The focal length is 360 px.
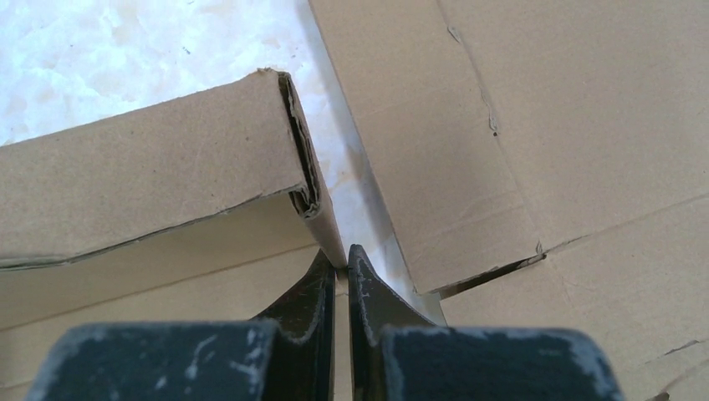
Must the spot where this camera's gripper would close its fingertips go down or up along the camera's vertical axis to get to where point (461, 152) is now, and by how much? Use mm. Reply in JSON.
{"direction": "up", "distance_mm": 44}

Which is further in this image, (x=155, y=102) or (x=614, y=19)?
(x=155, y=102)

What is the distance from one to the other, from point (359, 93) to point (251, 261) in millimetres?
105

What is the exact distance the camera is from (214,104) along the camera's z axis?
9.7 centimetres

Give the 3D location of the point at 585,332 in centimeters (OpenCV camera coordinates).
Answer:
(10.5, 5.9, 16.2)

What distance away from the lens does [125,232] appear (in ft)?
0.29

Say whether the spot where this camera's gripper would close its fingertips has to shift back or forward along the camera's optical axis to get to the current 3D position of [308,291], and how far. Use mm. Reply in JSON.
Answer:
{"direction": "back", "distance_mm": 55}

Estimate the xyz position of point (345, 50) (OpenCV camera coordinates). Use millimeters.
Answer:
(-5, -77, 182)

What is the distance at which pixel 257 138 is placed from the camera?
9.2 cm

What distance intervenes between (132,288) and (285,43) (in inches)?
6.42

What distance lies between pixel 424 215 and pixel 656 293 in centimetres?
11.2

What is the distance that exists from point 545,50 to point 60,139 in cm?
20.7

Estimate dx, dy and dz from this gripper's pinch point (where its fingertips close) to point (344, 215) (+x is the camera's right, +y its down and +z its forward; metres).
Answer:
(-0.002, -0.013, 0.052)

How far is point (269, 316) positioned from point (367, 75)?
136mm

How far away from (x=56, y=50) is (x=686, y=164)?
0.36 m

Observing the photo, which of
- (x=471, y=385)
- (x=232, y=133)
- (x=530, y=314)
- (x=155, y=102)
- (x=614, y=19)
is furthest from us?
(x=155, y=102)

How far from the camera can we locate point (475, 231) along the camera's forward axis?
16.2 cm

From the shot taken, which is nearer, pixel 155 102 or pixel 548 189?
pixel 548 189

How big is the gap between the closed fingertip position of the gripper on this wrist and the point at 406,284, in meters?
0.06

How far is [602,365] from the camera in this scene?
0.03 m

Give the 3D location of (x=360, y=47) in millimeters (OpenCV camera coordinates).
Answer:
(3, -78, 181)

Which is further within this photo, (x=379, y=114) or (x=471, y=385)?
(x=379, y=114)

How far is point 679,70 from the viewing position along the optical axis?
18.0 centimetres

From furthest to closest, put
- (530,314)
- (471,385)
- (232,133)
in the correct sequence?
(530,314), (232,133), (471,385)

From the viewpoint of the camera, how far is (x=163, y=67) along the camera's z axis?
0.22 m

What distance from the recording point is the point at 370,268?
0.11 meters

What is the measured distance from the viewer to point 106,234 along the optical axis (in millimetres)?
90
